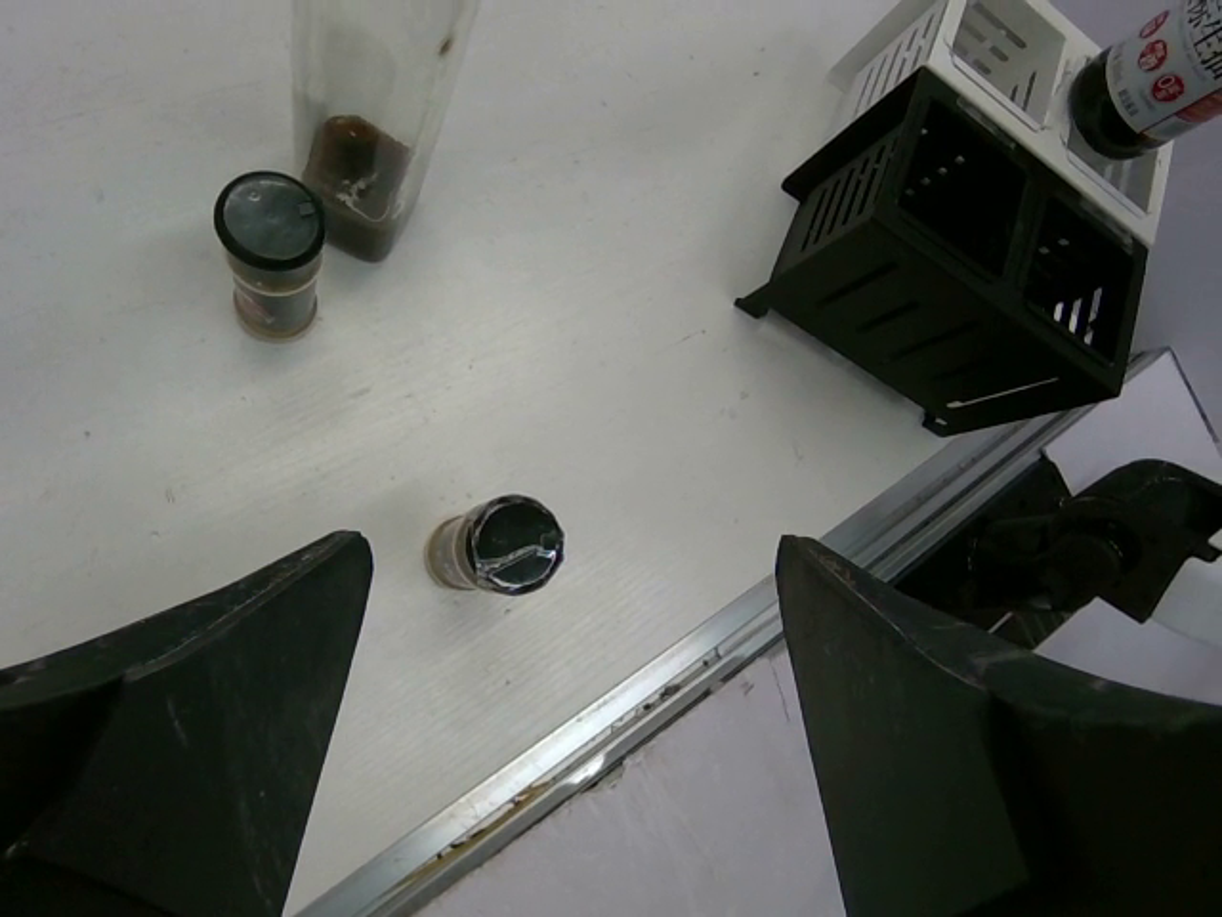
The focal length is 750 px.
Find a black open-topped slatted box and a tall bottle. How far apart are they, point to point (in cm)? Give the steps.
Black open-topped slatted box: pixel (940, 258), depth ~ 38.5 cm
Tall bottle: pixel (375, 62), depth ~ 25.2 cm
Difference across the image ~ 25.5 cm
Depth difference = 38.5 - 25.2 = 13.3 cm
Distance = sqrt(difference across the image**2 + depth difference**2) = sqrt(25.5**2 + 13.3**2) = 28.8 cm
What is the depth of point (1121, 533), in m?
0.415
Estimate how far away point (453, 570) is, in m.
0.348
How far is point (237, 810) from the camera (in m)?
0.096
